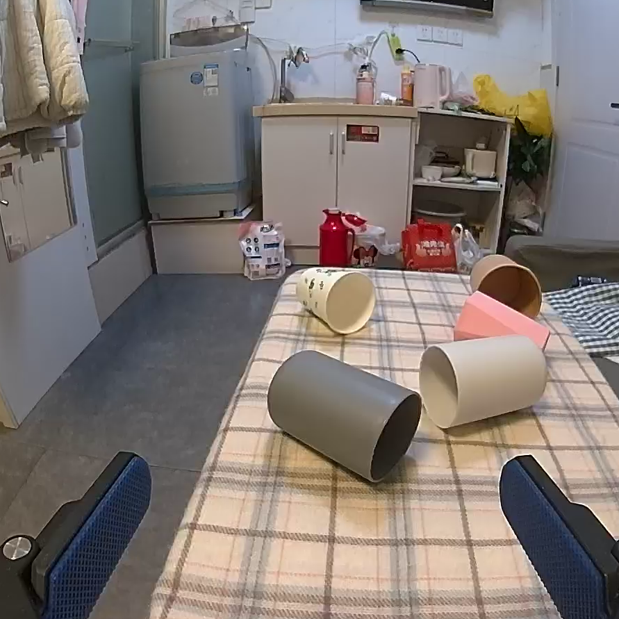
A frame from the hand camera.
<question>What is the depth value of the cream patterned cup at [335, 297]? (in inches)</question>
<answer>19.0 in.</answer>
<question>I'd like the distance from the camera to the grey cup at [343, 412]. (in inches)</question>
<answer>11.4 in.</answer>
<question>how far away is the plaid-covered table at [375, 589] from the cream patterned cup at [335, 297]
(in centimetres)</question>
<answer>32.4 cm.</answer>
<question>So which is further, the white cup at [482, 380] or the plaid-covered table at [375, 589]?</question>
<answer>The white cup.</answer>
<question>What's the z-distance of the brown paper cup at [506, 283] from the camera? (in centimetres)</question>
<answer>52.8 cm.</answer>
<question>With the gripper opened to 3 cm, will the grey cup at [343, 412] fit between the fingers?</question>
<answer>No.</answer>
